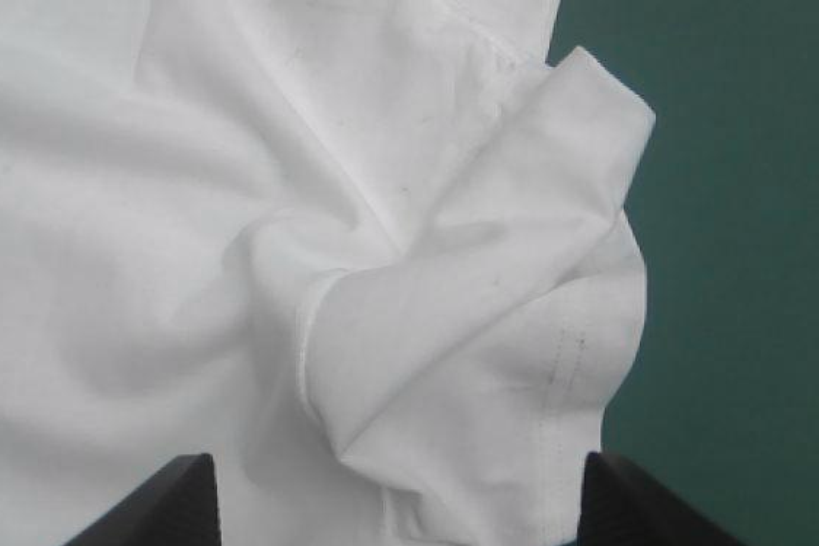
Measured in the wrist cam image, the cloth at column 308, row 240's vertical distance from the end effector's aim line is 10mm up.
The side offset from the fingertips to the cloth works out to 29mm to the left.
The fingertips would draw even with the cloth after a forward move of 138mm.
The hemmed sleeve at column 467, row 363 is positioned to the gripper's right.
